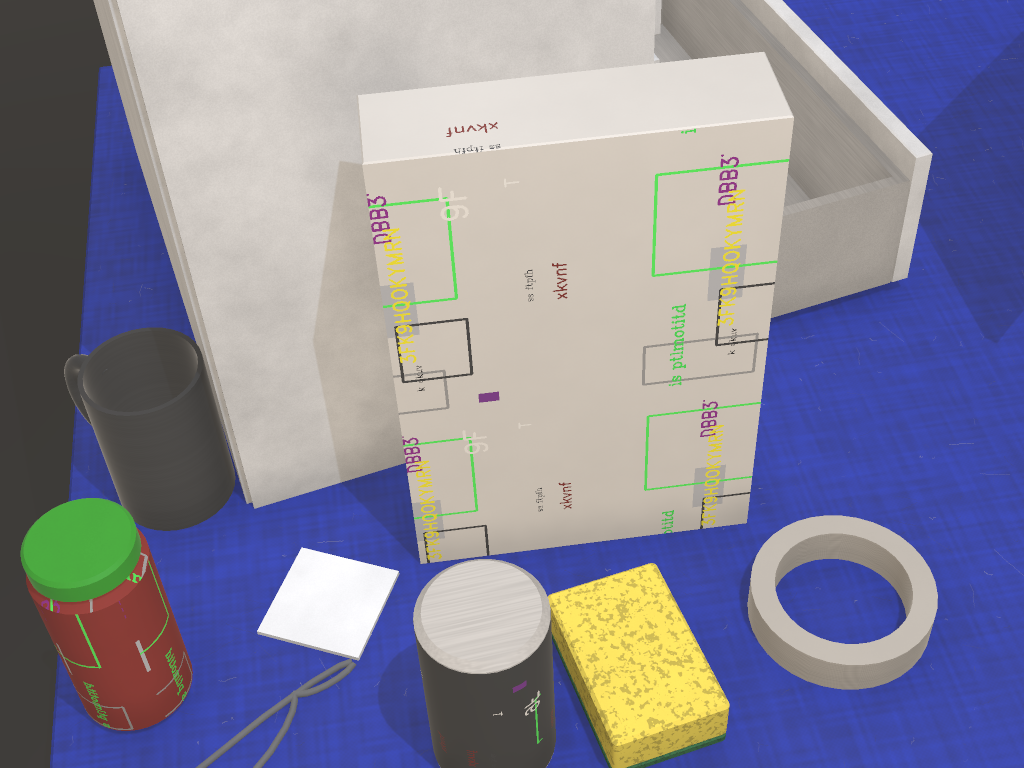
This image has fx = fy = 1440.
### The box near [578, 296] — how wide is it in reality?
198 mm

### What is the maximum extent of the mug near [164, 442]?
125 mm

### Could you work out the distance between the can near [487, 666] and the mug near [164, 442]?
270 mm

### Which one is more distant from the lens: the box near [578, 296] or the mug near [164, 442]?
the mug

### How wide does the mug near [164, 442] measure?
71 mm

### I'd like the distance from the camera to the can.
664 mm

